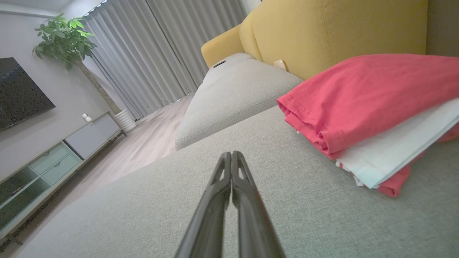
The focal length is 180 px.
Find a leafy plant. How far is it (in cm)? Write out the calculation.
Pixel: (65, 39)
Endpoints: (38, 56), (84, 29)
Apparent size = √((84 − 38)² + (56 − 29)²) = 53 px
Actual size ≈ 77.3 cm
Depth = focal length × actual size ÷ apparent size = 180 × 77.3 ÷ 53 = 262.5 cm
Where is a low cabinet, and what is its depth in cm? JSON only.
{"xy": [54, 158], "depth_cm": 181.5}
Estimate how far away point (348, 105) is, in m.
0.185
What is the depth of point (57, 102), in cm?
240.4
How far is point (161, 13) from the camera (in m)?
3.068
